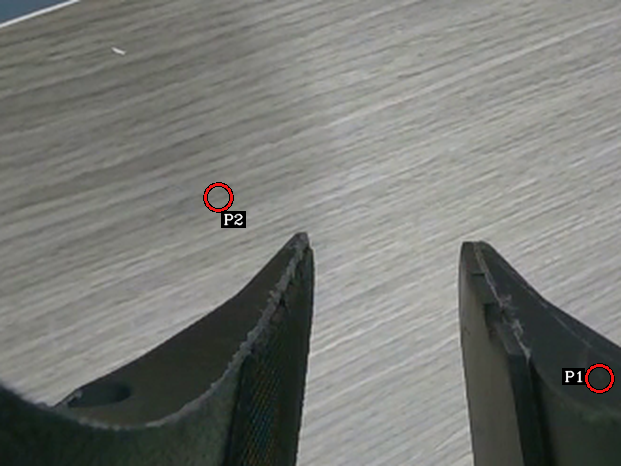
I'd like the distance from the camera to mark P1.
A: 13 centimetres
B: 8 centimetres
B: 8 centimetres
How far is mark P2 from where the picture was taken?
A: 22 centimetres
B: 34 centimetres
A: 22 centimetres
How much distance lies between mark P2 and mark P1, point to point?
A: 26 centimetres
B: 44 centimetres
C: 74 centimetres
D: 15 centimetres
D: 15 centimetres
